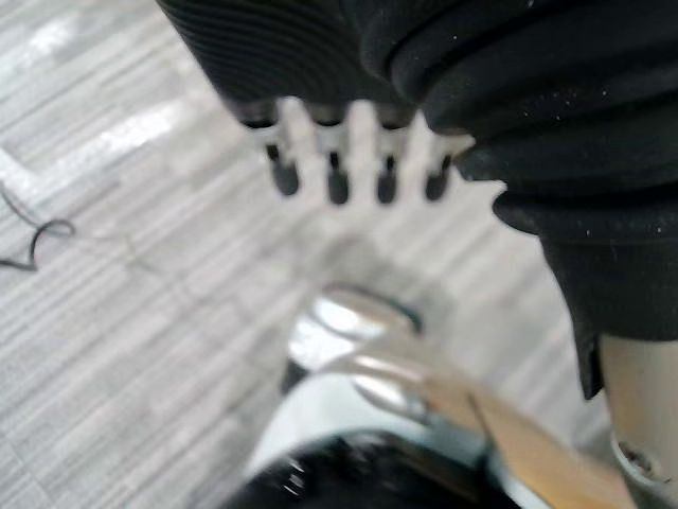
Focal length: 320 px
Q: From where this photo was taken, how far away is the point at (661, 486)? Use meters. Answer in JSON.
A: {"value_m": 0.112}
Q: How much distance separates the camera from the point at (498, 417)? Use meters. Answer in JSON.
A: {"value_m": 0.164}
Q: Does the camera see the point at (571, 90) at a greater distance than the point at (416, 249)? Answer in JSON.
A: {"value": false}
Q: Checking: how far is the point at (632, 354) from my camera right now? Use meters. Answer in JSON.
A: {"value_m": 0.101}
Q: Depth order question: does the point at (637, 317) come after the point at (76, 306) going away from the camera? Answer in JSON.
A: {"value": false}
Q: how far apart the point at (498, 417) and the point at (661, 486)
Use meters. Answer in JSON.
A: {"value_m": 0.063}
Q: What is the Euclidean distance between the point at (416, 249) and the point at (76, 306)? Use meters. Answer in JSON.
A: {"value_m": 0.569}
